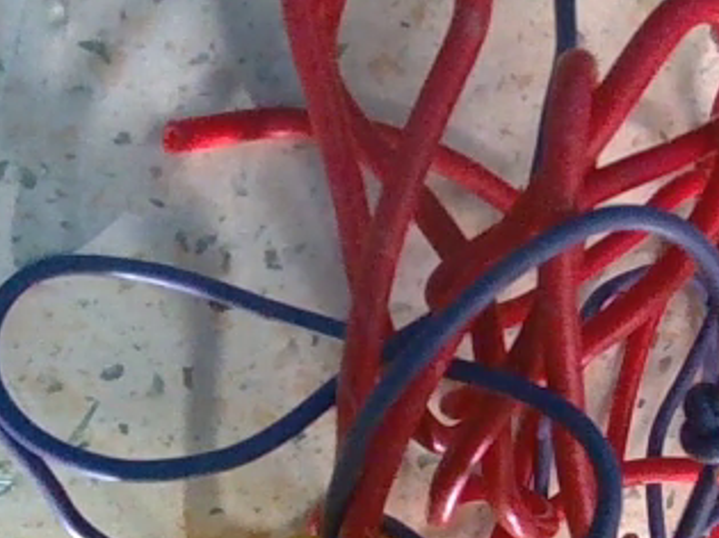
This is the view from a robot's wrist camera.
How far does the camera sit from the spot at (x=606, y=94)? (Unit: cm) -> I'd estimate 7.7 centimetres.
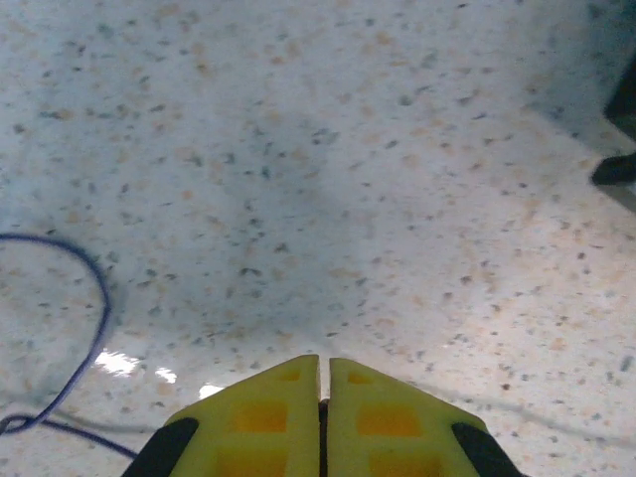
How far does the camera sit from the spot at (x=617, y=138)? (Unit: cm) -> I'd estimate 10.8 centimetres.
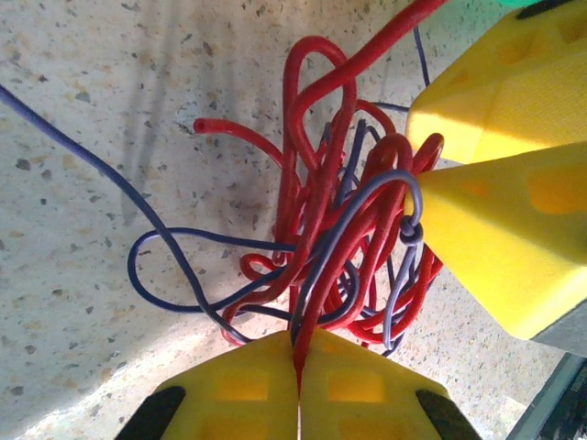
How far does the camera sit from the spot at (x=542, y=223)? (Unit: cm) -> I'd estimate 6.0 centimetres.
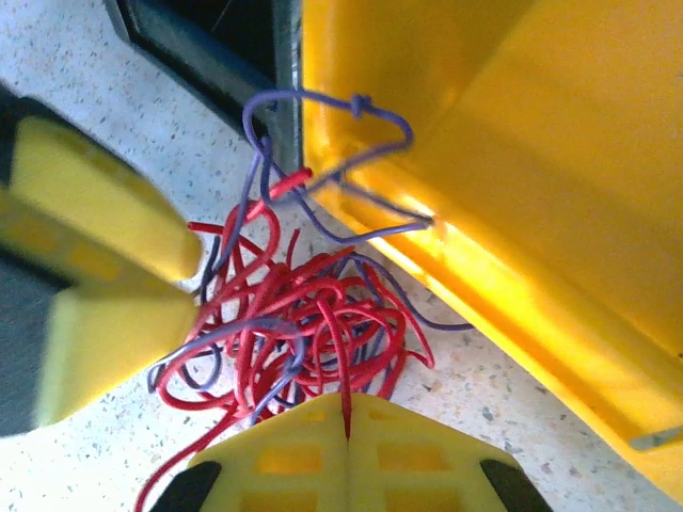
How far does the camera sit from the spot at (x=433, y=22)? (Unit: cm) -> I'd estimate 10.8 centimetres.
